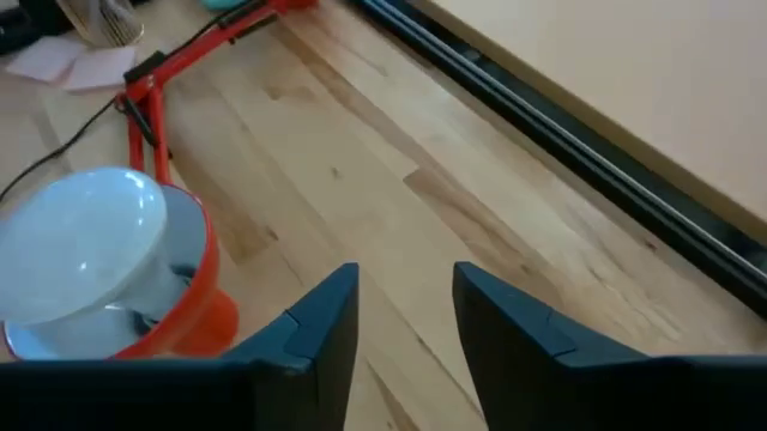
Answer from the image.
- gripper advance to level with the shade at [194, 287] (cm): 8.7
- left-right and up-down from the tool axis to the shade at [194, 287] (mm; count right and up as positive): [-111, -54]
